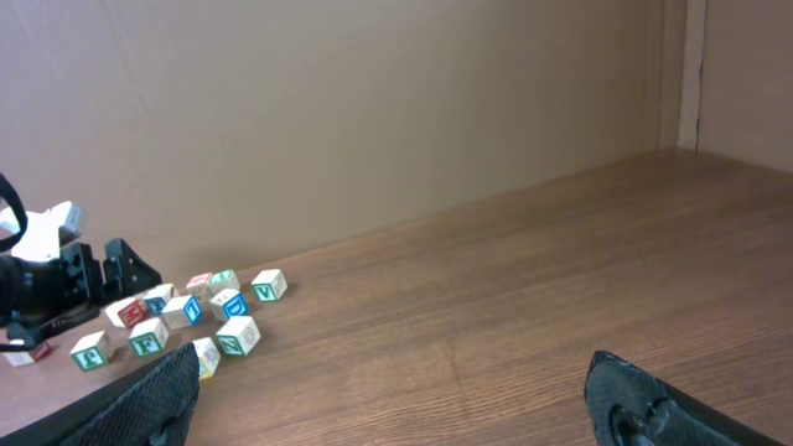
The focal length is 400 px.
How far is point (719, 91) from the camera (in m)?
0.570
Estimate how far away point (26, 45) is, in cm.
49.4
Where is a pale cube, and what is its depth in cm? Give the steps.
Position in the image: (92, 352)
Edge pixels: (85, 337), (100, 366)
Size in the image = √((100 − 85)² + (366 − 337)²) = 33 px
Physical size ≈ 3.9 cm
Distance = focal length × physical size / size in the image = 400 × 3.9 / 33 = 47.3 cm
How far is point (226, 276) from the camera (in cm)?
55.6
